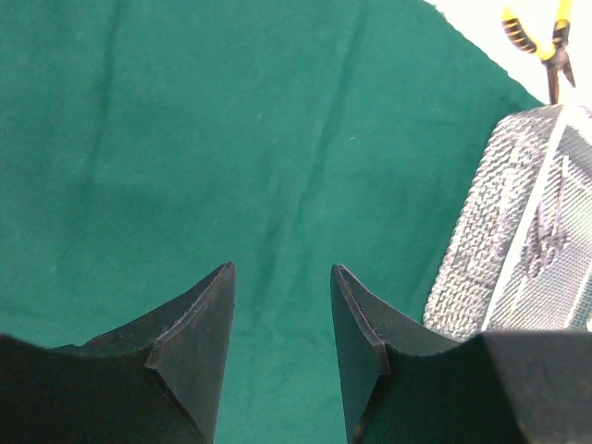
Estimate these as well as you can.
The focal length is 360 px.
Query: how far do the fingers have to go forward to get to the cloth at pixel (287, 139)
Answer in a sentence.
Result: The axial distance from the jaws to the cloth is 12.5cm.
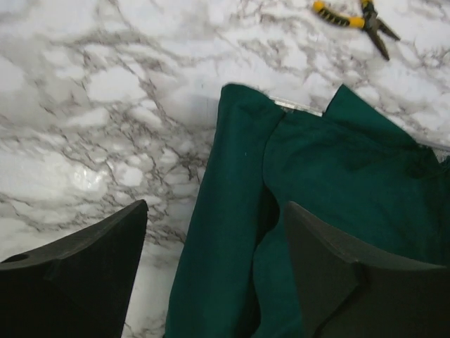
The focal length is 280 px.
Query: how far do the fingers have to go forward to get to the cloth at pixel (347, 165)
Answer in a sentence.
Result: The axial distance from the jaws to the cloth is 14.5cm.
